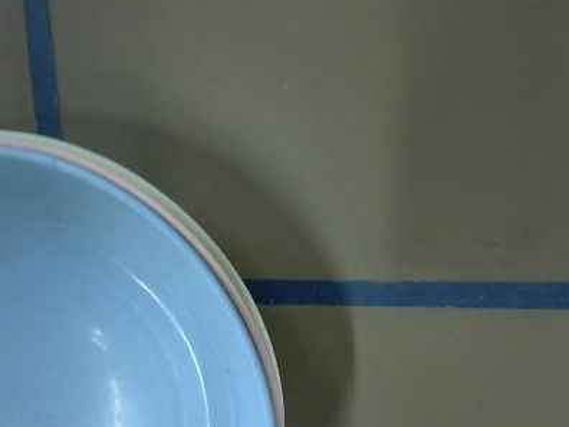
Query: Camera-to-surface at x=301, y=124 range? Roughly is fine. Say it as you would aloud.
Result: two hundred fifty-seven millimetres
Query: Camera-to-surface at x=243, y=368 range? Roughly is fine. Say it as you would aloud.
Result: two hundred thirty-two millimetres
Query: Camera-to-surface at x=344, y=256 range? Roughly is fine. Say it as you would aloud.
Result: two hundred sixty-three millimetres
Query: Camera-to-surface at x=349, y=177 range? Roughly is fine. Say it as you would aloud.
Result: two hundred fifty-eight millimetres
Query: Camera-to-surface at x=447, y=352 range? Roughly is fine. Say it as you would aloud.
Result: two hundred sixty-four millimetres
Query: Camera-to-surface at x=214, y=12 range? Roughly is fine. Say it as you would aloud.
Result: two hundred fifty-four millimetres
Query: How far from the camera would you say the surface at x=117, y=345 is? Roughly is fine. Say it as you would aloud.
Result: two hundred seventy millimetres
